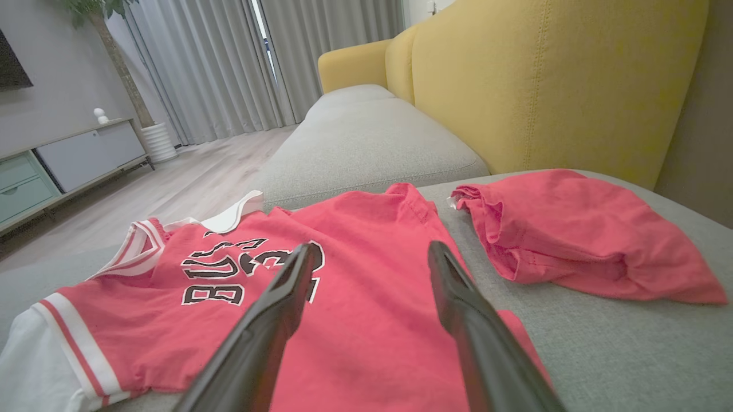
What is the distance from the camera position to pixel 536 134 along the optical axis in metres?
0.50

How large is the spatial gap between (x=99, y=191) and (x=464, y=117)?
9.536ft

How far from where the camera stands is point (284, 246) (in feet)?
1.01

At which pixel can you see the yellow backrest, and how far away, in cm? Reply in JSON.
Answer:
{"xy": [543, 85], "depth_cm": 45.7}

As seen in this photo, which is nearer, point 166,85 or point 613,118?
point 613,118

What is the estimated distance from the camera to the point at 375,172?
57.8 centimetres

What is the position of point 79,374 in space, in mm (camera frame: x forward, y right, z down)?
(174, -187, 95)

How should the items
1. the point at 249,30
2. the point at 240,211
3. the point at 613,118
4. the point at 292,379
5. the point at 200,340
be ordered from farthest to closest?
the point at 249,30, the point at 613,118, the point at 240,211, the point at 200,340, the point at 292,379

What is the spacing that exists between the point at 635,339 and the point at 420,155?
1.632ft

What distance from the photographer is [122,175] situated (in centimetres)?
259.9

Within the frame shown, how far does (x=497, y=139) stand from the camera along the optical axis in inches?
22.58

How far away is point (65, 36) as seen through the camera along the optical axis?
2173 mm

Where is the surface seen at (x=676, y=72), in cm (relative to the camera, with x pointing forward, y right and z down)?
(43.1, 50.8, -25.7)

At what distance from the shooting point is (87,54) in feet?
7.79

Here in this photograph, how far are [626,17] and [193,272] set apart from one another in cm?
67.0

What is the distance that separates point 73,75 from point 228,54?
1.38 m

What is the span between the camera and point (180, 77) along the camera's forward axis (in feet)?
10.14

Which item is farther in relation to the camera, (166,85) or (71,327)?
(166,85)
